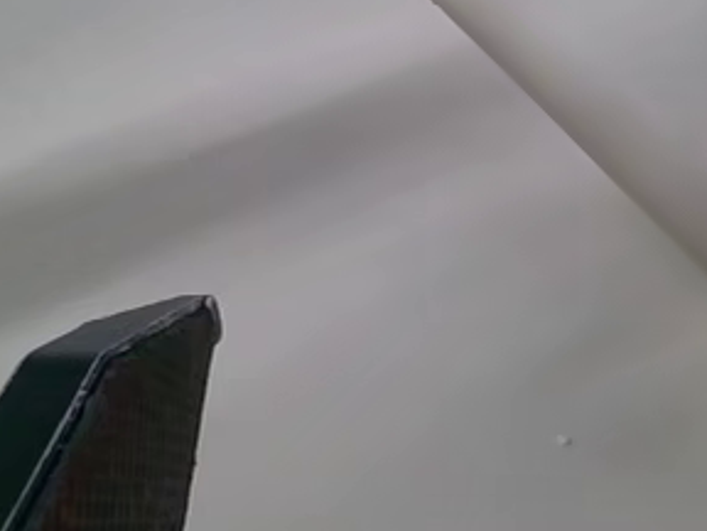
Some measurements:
For the log: distance between the spot at x=67, y=515 and the spot at x=303, y=114? In millimetres, please. Answer: The 3D distance between the spot at x=67, y=515 and the spot at x=303, y=114 comes to 316 millimetres.
For this image, determine the depth of the spot at x=35, y=365. In millimetres, please. Answer: The distance from the camera to the spot at x=35, y=365 is 79 millimetres.
Quick one: the spot at x=551, y=451 or the spot at x=33, y=470, which is farther out from the camera? Answer: Looking at the spot at x=33, y=470 and the spot at x=551, y=451, the one further back is the spot at x=551, y=451.
